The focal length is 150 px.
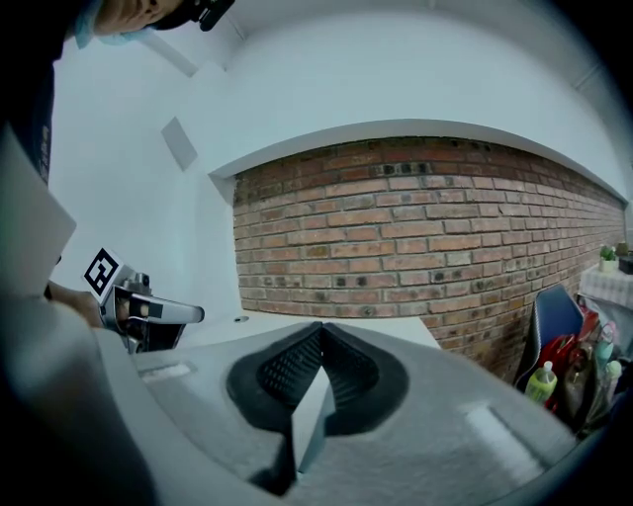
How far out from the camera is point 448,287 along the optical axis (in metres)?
0.452

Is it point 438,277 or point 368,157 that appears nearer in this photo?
point 438,277

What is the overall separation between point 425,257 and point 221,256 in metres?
0.864

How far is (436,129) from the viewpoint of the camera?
0.369 metres

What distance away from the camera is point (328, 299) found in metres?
0.578

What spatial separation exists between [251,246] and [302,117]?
0.583 meters

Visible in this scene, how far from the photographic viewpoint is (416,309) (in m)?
0.486

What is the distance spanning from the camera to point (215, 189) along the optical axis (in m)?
0.619

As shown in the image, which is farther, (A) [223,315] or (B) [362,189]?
(A) [223,315]

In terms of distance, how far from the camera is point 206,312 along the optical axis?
0.526 metres

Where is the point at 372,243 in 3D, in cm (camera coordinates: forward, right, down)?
(53.3, 20.1, -1.9)

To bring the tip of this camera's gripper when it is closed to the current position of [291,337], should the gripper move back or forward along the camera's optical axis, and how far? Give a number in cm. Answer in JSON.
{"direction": "back", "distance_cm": 2.6}

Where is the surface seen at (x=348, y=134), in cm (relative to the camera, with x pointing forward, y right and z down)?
(45.6, 11.1, -40.8)

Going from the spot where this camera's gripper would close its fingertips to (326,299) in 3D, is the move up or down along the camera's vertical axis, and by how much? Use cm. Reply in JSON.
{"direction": "down", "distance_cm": 15.2}

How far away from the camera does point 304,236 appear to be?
605 mm

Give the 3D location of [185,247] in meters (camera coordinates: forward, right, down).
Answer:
(0.487, -0.530, -0.005)

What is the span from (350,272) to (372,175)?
1.261 ft

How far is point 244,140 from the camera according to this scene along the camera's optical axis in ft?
1.659

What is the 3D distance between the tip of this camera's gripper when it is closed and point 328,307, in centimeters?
51.0

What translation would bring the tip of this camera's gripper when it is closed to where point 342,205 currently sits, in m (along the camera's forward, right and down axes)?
(0.455, 0.104, -0.222)

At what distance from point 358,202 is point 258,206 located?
17.75 inches

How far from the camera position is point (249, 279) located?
0.682 meters

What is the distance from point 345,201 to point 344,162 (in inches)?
6.56

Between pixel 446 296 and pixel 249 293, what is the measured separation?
2.810 feet

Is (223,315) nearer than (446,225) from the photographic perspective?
No
